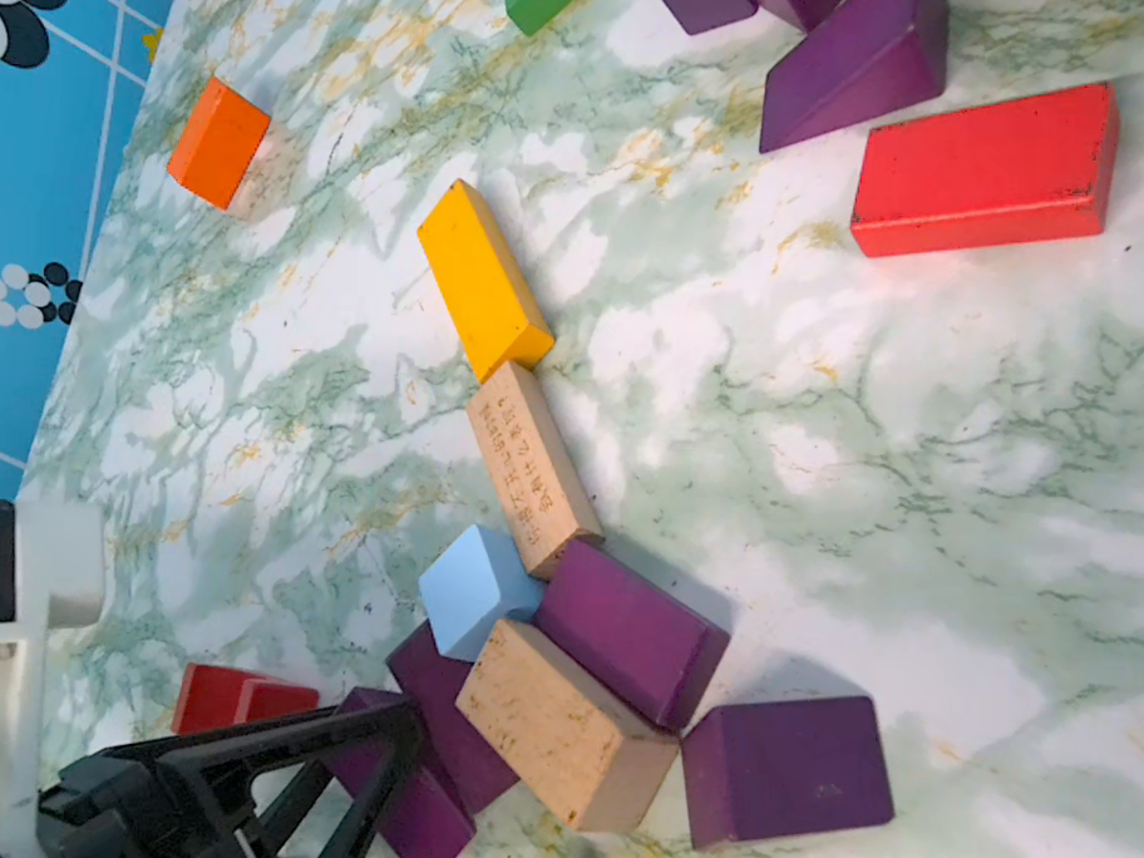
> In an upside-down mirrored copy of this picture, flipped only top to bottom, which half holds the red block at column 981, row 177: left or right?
Right
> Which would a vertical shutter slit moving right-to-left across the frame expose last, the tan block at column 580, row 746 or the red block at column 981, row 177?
The tan block
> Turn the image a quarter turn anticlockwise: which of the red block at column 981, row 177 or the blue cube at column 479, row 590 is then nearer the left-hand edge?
The red block
